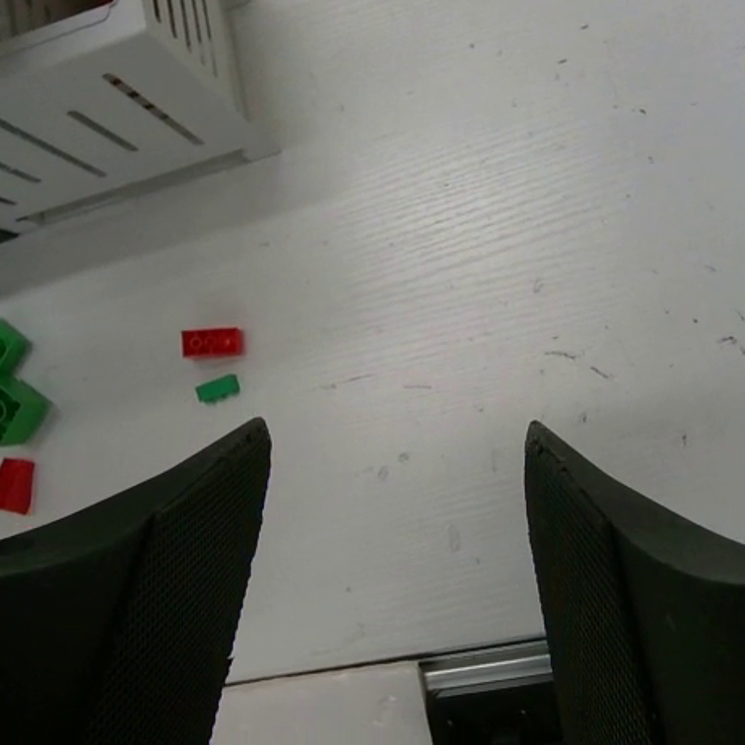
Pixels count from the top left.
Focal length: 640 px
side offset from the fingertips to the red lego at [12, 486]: left 25 cm
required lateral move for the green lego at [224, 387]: left
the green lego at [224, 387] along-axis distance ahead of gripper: 14 cm
